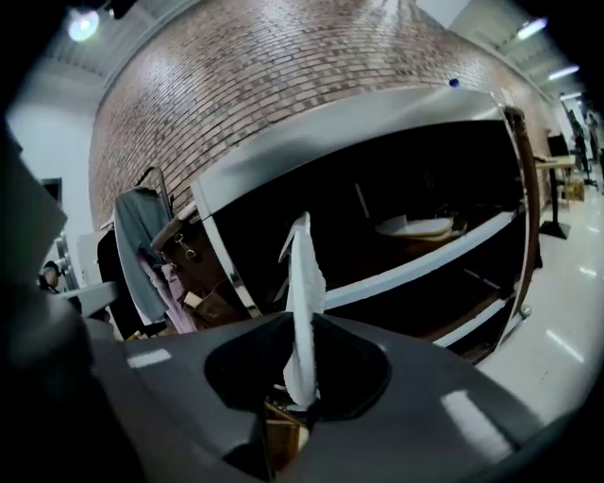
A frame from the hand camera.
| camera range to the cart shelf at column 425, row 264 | 21.7 cm. |
